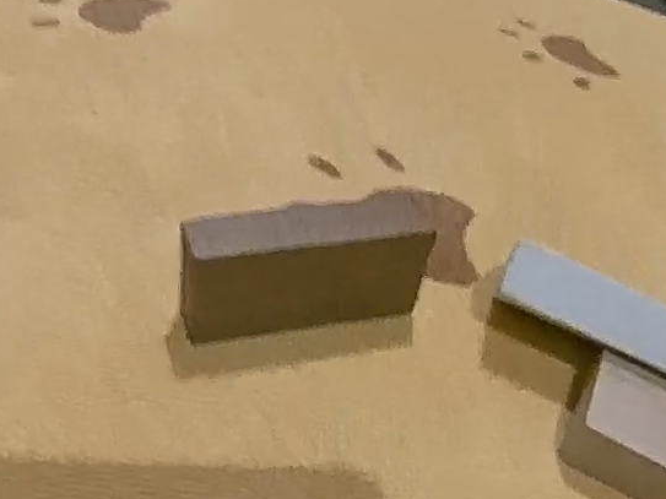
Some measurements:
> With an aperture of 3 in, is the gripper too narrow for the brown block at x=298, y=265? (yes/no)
no
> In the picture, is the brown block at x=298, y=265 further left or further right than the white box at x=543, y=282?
left
